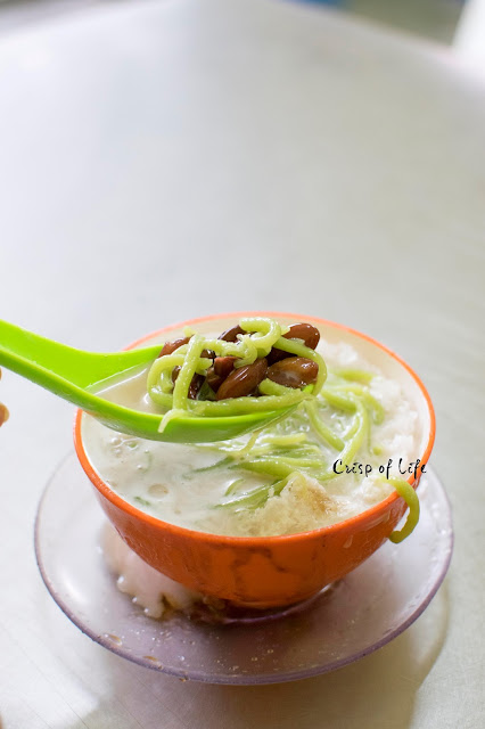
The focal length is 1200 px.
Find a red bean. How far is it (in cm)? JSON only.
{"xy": [294, 371], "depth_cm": 39.7}
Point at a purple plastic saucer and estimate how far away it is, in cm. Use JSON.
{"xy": [240, 643], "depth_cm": 38.9}
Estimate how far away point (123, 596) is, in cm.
40.5
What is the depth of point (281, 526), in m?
0.37
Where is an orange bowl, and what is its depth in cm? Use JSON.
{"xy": [265, 555], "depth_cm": 36.4}
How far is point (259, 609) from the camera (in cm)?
40.2
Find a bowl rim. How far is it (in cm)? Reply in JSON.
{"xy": [255, 540], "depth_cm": 36.1}
